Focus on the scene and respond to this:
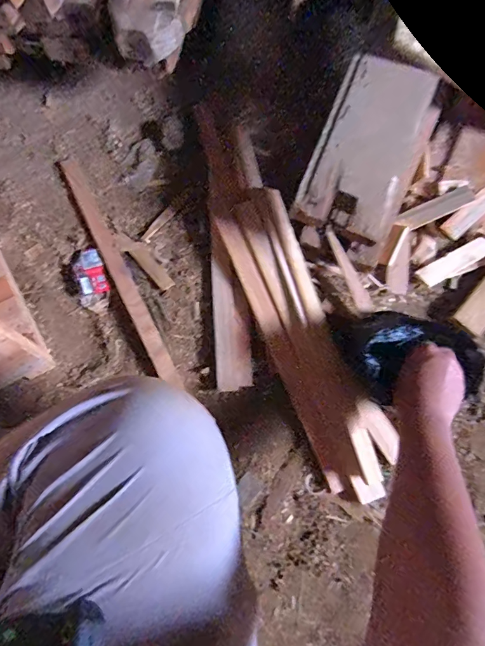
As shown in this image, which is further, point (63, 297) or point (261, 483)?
point (63, 297)

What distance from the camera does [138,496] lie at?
12.86 inches

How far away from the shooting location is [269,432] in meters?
0.596

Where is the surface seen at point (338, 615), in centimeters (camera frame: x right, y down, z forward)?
(12.5, 38.3, 51.5)

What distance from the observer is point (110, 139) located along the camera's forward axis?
766 mm

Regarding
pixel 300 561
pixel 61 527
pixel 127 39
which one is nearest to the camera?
pixel 61 527

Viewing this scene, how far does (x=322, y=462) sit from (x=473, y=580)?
26.1cm

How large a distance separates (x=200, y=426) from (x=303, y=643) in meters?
0.354

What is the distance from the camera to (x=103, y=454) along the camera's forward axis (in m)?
0.334

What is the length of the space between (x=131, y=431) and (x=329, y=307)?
415 mm

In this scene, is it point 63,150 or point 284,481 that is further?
point 63,150

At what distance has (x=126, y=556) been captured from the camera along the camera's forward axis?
12.61 inches

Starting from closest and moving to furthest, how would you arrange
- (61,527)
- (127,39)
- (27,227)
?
(61,527) → (127,39) → (27,227)

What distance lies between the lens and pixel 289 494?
1.854 feet

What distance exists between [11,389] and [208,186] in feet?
1.542

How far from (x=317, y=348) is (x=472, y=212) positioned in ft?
1.239

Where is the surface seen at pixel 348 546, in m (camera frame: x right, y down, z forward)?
(0.147, 0.309, 0.546)

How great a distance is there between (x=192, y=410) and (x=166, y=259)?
374 millimetres

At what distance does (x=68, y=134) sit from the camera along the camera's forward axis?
76.5 cm

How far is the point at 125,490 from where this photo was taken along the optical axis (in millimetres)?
325

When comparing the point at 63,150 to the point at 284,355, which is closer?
the point at 284,355

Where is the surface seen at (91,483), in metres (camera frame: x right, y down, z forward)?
(-0.126, 0.134, 0.329)

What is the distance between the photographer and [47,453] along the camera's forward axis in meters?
0.352
